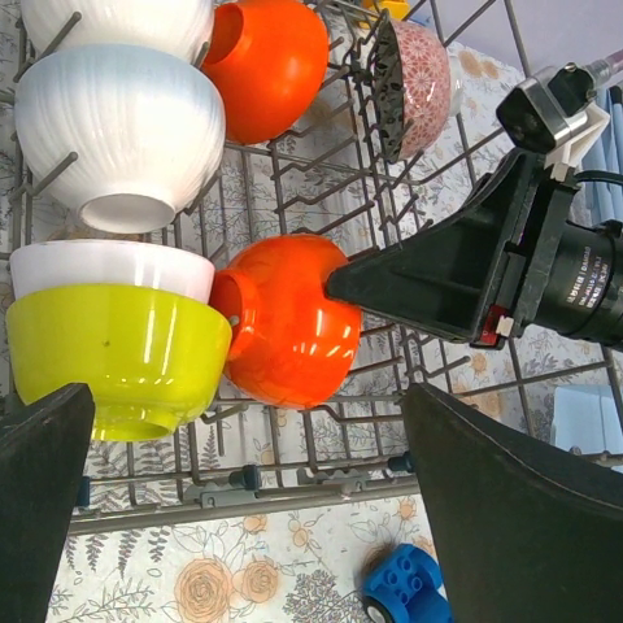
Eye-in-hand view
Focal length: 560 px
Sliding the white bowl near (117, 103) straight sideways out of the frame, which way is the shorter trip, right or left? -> left
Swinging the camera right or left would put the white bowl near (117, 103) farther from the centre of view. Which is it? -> right
